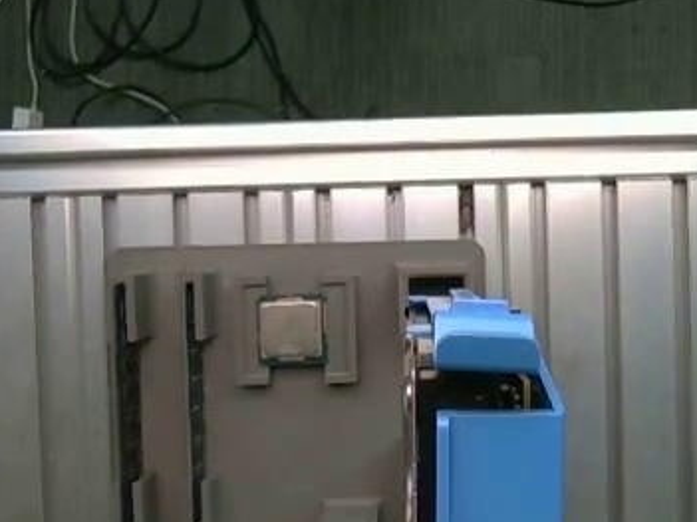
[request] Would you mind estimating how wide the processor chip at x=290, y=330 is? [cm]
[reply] approximately 3.4 centimeters
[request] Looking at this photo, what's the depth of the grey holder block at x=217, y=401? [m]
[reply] approximately 0.432 meters
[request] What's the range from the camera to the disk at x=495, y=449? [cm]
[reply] approximately 11.4 centimeters
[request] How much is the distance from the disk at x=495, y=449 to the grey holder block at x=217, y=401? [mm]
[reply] approximately 344 millimeters
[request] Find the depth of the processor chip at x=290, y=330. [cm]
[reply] approximately 42.0 centimeters
